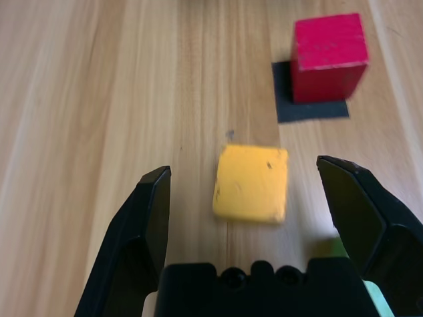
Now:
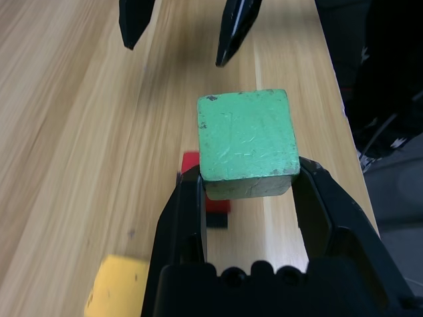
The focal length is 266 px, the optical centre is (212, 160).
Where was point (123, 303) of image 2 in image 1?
[258, 196]
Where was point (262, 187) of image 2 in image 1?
moved
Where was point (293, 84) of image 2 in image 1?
out of view
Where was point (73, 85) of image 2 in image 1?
out of view
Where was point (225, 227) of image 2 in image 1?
[345, 116]
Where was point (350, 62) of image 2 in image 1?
out of view
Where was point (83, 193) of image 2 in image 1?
[162, 98]
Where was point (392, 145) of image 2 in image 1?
out of view
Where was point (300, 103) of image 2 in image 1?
out of view
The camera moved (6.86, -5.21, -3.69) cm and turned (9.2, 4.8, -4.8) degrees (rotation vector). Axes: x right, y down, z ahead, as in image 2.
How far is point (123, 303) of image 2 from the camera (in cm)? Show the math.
Same point in image 1: (258, 196)
Lens distortion: small
Corrected for the turn = (258, 196) rotated by (-9.2, -4.8, 4.8) degrees = (231, 243)
Disparity in x = 231 - 123 = 108 px
Pixels from centre = 231 - 212 = 19 px
Depth = (focal length × move right - pixels from centre × move ahead) / disparity = (266 × 6.86 - 19 × (-3.69)) / 108 = (1824.76 - (-70.11)) / 108 = 1894.87 / 108 = 17.5 cm
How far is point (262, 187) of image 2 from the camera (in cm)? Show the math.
Same point in image 1: it moved, so can't triangulate
Estimated depth ≈ 12.3 cm
